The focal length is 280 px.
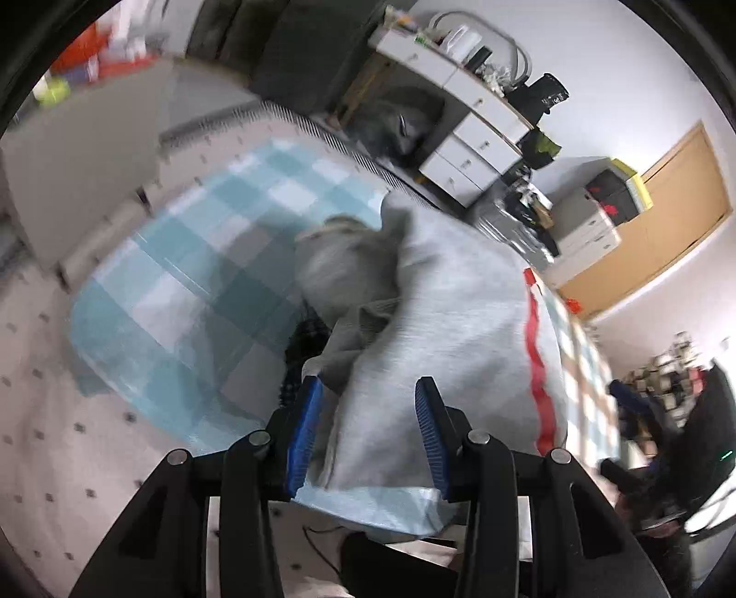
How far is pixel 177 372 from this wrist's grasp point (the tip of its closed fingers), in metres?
0.25

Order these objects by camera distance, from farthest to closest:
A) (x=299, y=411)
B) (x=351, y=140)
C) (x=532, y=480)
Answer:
(x=351, y=140) > (x=299, y=411) > (x=532, y=480)

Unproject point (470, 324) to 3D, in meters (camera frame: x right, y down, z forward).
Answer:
(0.073, 0.008, 0.194)

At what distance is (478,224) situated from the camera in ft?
4.22

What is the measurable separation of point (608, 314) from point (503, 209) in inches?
68.07

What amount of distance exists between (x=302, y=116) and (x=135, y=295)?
1.62 meters

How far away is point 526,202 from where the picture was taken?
1171mm

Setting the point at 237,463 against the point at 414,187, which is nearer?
the point at 237,463

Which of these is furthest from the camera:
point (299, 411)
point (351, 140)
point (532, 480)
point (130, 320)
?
point (351, 140)

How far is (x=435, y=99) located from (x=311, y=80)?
0.79m

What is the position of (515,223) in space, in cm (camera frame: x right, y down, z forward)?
(71.9, -43.8, 120.3)

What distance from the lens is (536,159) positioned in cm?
126.2

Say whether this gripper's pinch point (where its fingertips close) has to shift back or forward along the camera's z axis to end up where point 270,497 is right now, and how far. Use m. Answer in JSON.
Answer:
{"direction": "back", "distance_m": 0.065}

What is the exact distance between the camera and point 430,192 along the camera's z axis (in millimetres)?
1541

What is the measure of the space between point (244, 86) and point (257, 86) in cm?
17.7

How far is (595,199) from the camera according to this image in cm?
119.9

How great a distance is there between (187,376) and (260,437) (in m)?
0.25

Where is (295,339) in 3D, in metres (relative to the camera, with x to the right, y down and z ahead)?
(-0.089, 0.032, 0.342)

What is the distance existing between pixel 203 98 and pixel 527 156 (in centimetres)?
192.4

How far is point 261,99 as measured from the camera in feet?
4.34

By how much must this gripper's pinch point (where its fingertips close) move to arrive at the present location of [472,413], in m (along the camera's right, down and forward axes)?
(0.070, 0.033, 0.044)

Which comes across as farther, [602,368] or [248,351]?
[602,368]

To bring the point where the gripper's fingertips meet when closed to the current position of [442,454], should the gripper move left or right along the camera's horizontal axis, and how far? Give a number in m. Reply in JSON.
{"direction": "right", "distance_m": 0.024}

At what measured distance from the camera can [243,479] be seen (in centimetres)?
6.2

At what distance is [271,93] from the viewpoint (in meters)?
1.27

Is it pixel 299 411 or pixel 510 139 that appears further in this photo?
pixel 510 139

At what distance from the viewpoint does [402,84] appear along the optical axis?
55.51 inches
